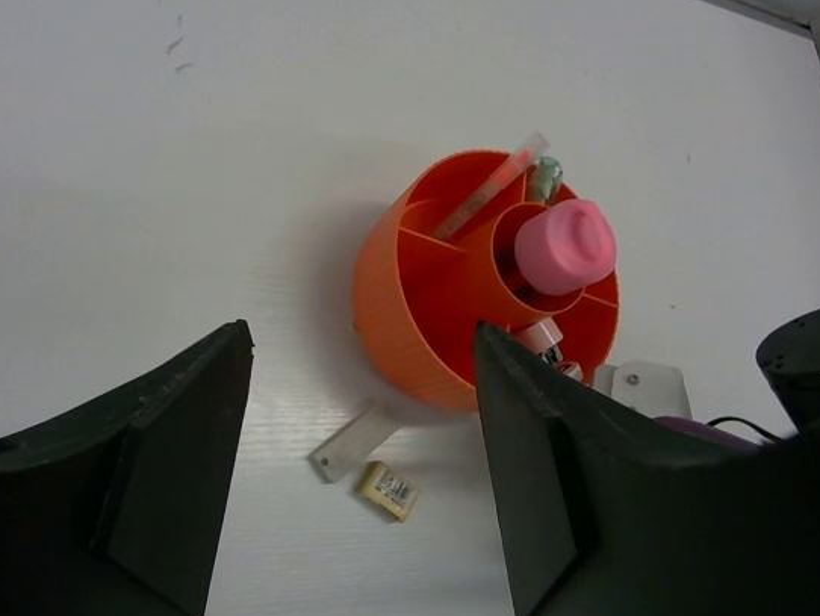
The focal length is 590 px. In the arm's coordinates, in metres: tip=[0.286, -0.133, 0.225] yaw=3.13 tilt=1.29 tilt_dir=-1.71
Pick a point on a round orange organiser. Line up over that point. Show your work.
Round orange organiser: pixel (422, 288)
Spot straight below the gripper: (218, 431)
Error right in the picture ≈ 0.102 m
Error up in the picture ≈ 0.080 m
Picture right, in the arm's axes = (cos(yaw), sin(yaw)) = (cos(3.13), sin(3.13)) = (-1.000, 0.012)
Picture up, in the arm's axes = (-sin(yaw), cos(yaw)) = (-0.012, -1.000)
Move = error right · picture right + error up · picture up = 0.102 · (-1.000, 0.012) + 0.080 · (-0.012, -1.000) = (-0.103, -0.079) m
Target = tip + move = (0.286, -0.133) + (-0.103, -0.079) = (0.183, -0.212) m
Distance to move = √((-0.103)² + (-0.079)²) = 0.130 m
Lined up to begin with (within 0.02 m)? 0.130 ≥ 0.02, so no
